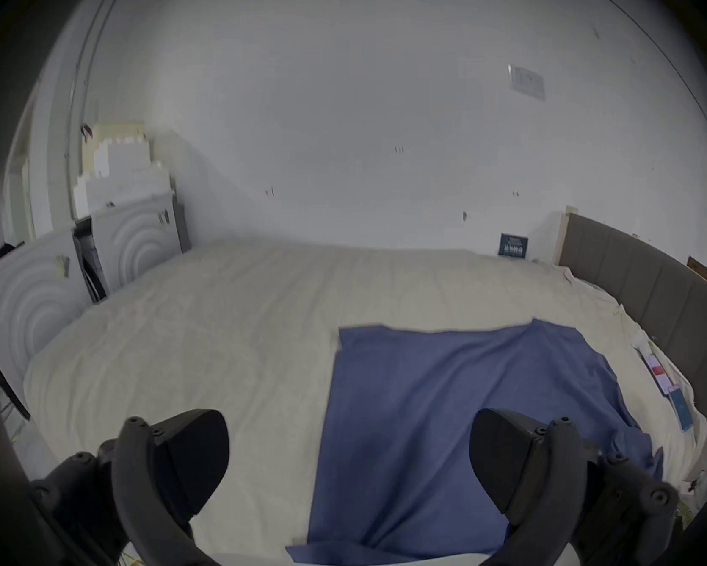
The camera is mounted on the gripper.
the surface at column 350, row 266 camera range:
85.4 cm
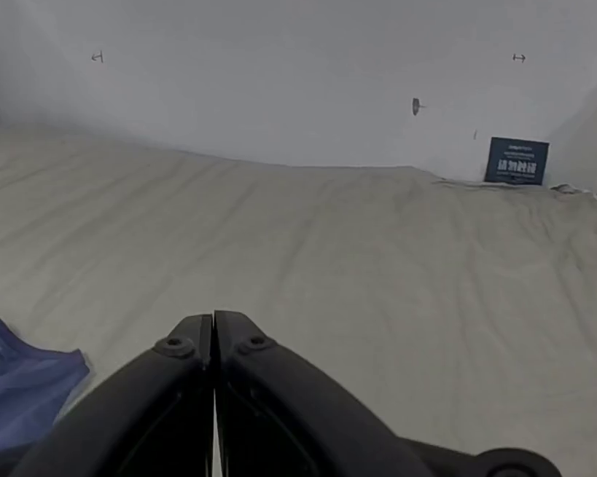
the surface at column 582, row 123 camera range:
95.9 cm
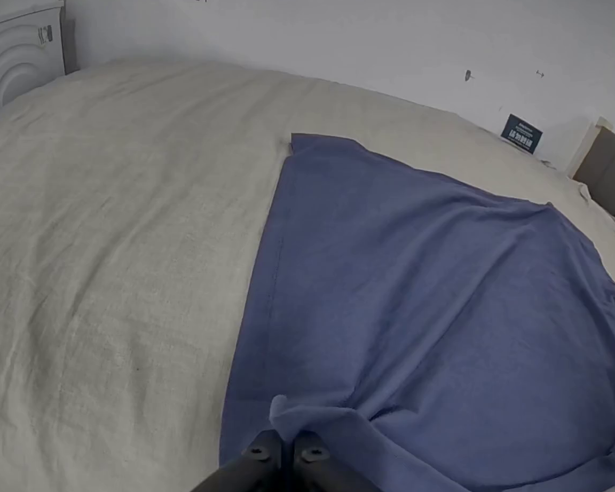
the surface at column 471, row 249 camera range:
32.2 cm
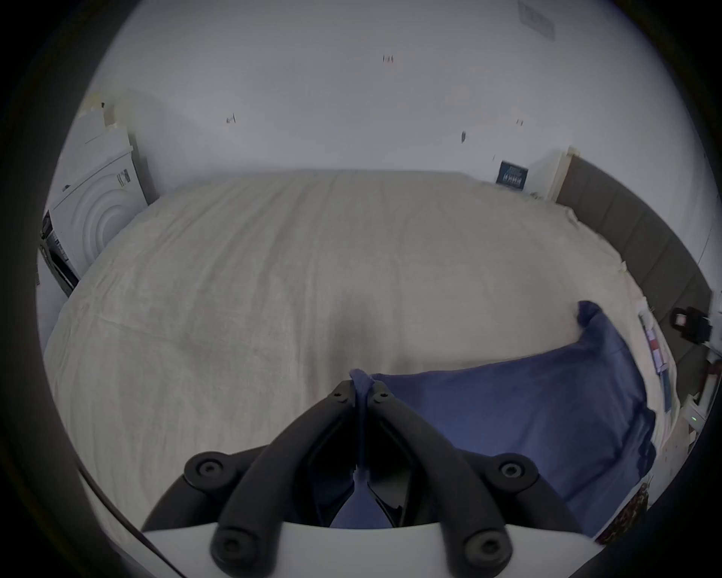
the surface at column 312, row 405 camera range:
19.4 cm
